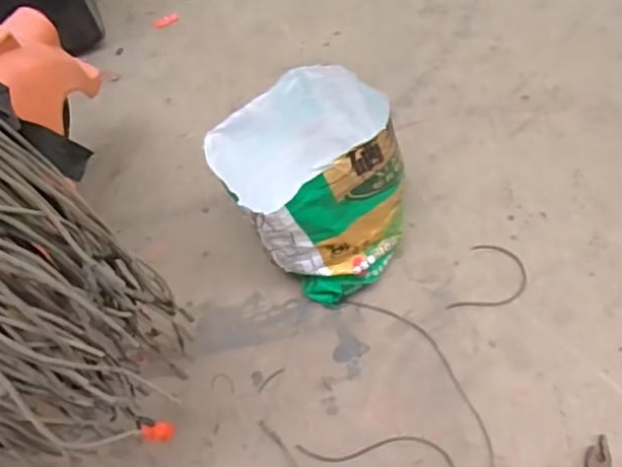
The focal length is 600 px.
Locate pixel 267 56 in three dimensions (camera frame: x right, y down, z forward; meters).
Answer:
(-0.086, -0.350, 1.195)

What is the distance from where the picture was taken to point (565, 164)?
1004mm

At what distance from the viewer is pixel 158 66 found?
1192 mm

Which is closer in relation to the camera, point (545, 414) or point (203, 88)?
point (545, 414)

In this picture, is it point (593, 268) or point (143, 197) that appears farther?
point (143, 197)

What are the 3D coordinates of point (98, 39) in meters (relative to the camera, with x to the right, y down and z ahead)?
(-0.407, -0.374, 1.169)

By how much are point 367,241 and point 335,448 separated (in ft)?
0.923

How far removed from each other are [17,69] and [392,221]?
50.3 cm

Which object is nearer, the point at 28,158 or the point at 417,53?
the point at 28,158

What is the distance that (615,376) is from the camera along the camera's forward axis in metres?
0.816

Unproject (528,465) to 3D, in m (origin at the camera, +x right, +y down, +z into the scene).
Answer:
(0.278, 0.297, 0.769)

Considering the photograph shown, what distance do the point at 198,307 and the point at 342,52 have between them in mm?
574

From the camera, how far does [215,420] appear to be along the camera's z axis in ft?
2.731

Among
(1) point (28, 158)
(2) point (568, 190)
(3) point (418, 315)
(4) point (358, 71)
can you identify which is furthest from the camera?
(4) point (358, 71)

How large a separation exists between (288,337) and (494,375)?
11.70 inches

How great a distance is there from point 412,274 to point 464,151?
0.254 meters

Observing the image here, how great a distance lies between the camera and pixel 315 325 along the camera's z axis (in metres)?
0.894

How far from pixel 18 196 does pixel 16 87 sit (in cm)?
30.0

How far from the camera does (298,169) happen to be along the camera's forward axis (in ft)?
3.078

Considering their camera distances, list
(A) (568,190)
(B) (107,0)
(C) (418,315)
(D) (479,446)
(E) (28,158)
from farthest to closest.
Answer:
1. (B) (107,0)
2. (A) (568,190)
3. (C) (418,315)
4. (D) (479,446)
5. (E) (28,158)

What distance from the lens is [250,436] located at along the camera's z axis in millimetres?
825

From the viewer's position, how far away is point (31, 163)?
0.484 meters

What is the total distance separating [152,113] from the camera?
3.709ft
